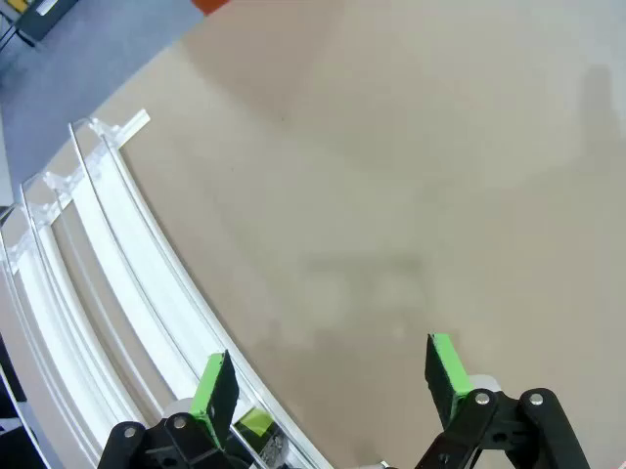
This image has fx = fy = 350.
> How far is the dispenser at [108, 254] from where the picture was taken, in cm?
About 27.3 cm.
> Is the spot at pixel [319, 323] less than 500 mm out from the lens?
Yes.
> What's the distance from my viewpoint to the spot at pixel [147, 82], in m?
About 0.294 m.
